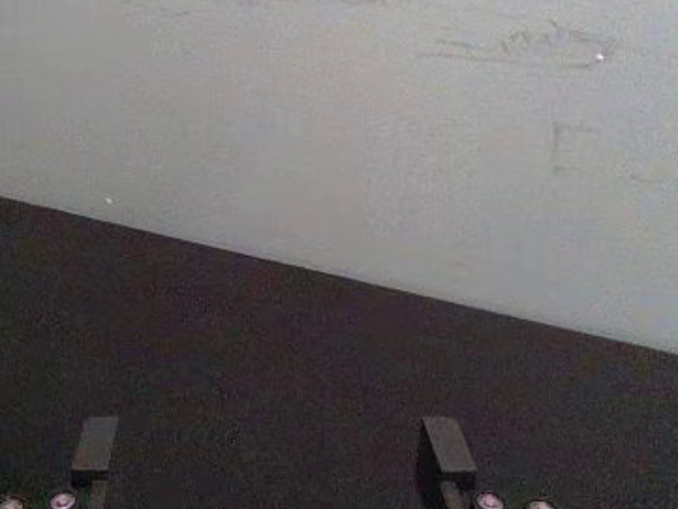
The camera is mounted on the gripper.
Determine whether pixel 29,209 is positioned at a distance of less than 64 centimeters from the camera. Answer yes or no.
Yes.
